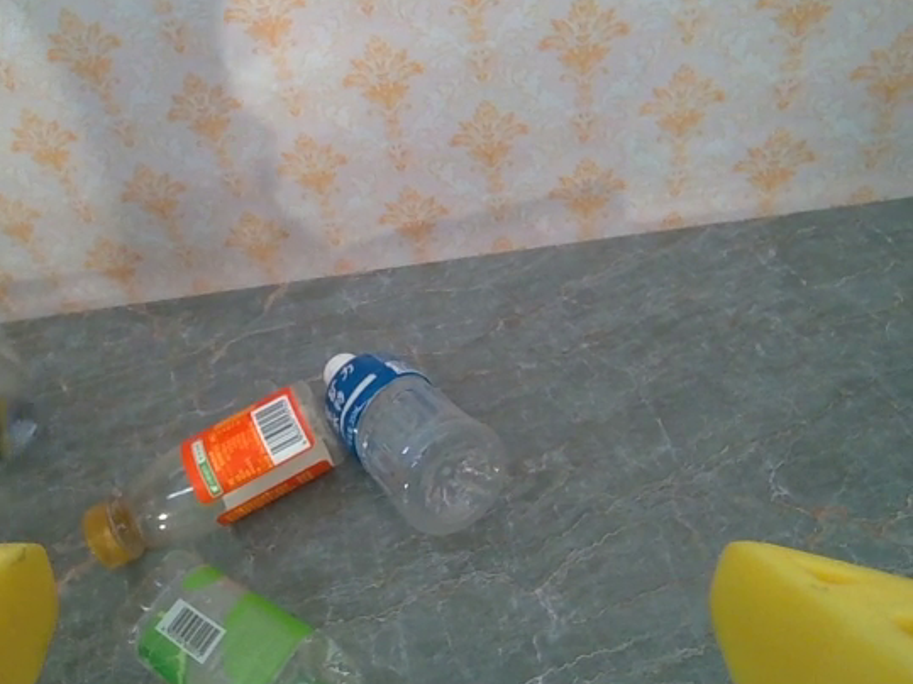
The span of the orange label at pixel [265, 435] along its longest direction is 74 mm.
